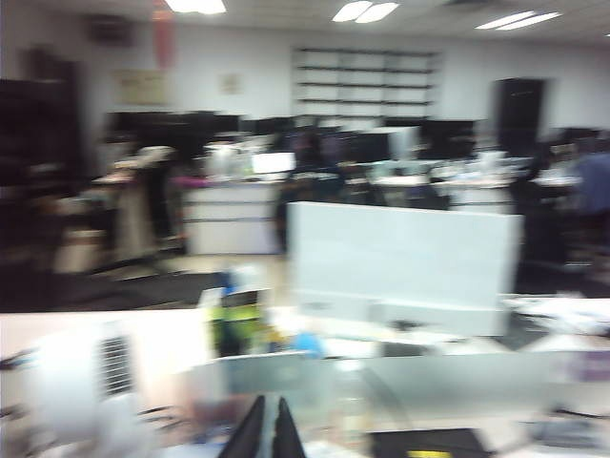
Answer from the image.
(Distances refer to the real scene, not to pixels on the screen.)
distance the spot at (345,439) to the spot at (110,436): 43 cm
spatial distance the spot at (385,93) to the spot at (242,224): 294 cm
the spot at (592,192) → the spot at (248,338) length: 342 cm
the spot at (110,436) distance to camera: 72 cm
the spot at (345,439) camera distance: 87 cm
